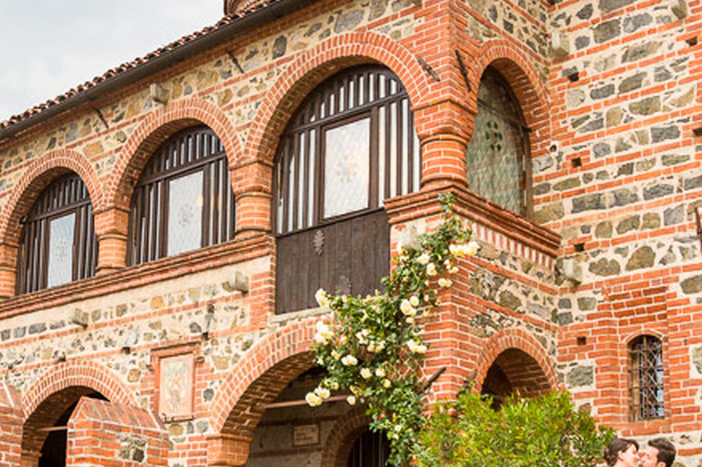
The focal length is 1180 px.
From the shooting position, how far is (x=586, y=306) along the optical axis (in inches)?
494

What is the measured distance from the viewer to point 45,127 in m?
16.7

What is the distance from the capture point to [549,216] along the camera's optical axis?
511 inches

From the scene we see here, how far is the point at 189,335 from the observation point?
1374cm

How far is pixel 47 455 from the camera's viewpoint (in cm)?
1780

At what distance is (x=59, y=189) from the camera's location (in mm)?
16856

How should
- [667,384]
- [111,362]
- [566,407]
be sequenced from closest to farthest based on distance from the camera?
[566,407] → [667,384] → [111,362]

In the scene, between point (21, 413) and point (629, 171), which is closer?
point (629, 171)

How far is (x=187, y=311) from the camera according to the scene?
13.9 meters

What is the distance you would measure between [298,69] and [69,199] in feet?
16.1

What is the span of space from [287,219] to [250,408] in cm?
215

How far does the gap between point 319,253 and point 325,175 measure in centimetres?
93

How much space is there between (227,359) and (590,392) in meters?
3.97

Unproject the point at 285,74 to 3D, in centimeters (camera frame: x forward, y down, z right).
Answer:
(1347, -182, -75)

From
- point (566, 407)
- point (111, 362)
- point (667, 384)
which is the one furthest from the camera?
point (111, 362)

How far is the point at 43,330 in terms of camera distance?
620 inches

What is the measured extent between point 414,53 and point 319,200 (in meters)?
2.01

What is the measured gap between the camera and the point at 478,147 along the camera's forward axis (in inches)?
500

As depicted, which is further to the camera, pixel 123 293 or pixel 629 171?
pixel 123 293

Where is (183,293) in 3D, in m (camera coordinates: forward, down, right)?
(13.98, 0.71, -1.99)

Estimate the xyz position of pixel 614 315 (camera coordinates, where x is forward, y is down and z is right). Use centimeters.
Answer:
(1230, 85, 273)

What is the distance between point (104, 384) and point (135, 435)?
1.82 metres
